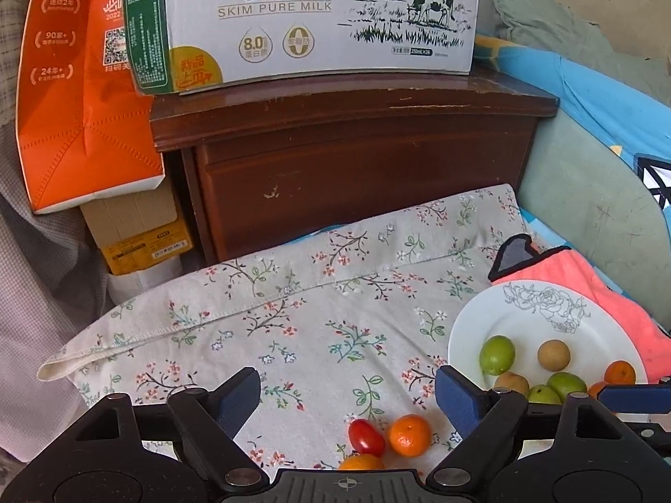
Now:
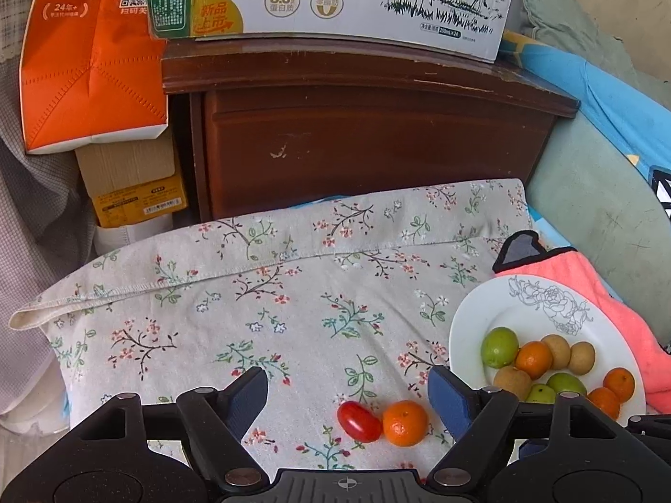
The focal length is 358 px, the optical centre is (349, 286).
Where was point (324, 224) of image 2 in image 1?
[321, 255]
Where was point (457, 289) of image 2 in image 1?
[455, 302]
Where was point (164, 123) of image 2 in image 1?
[161, 173]
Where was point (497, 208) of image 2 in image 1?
[489, 216]
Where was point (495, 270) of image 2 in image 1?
[491, 278]
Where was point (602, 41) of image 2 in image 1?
[579, 29]
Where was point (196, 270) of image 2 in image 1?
[208, 312]
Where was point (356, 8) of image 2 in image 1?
[327, 43]
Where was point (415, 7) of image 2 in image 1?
[384, 32]
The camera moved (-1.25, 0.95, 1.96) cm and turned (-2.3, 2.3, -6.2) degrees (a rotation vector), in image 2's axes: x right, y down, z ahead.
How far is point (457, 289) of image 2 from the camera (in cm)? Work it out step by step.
Match in image 1: (455, 302)
Lens distortion: small
Without the rotation = (455, 302) rotated by (2.3, -2.3, 6.2) degrees = (438, 298)
Disparity in x = 438 - 457 = -19 px
Pixels from centre = 438 - 349 = 89 px
Depth = (focal length · move right - pixels from centre · move ahead) / disparity = (358 · (-1.25) - 89 · 1.96) / (-19) = (-447.5 - 174.44) / (-19) = -621.94 / (-19) = 32.7 cm
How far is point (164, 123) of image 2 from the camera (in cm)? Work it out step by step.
Match in image 1: (161, 173)
Lens distortion: too large to triangulate
Depth by eye ≈ 29.6 cm
